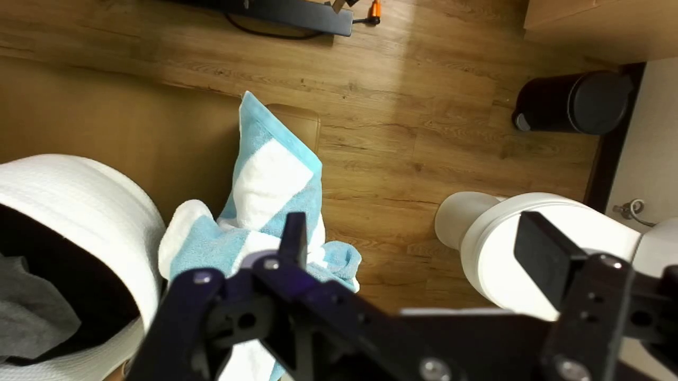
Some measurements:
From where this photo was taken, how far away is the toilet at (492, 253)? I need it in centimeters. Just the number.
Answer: 106
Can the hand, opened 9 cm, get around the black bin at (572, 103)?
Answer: Nope.
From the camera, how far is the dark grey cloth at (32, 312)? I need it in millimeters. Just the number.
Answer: 626
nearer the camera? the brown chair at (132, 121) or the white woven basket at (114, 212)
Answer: white woven basket
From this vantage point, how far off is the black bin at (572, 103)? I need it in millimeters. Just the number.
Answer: 1204
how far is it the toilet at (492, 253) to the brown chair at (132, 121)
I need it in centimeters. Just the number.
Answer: 93
